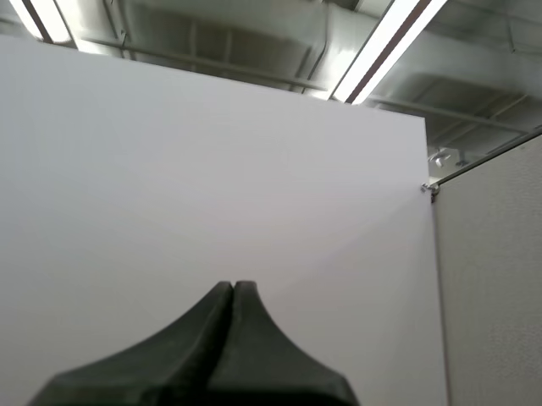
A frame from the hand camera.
**Question:** What distance is the spot at (317, 17) from the camera at?
**Answer:** 77.5 in

**Question:** Tell me the distance between the camera and the spot at (141, 152).
**Answer:** 20.4 in

**Question:** Can you measure the spot at (290, 114) to the spot at (270, 342)?
**Answer:** 22.6 in

**Question:** Distance to the spot at (262, 221) exceeds distance to the spot at (270, 342) by how much?
**Answer:** 18.5 in

**Question:** Tell me the depth offset from the spot at (496, 210) to the spot at (484, 111).
**Answer:** 79.1 in

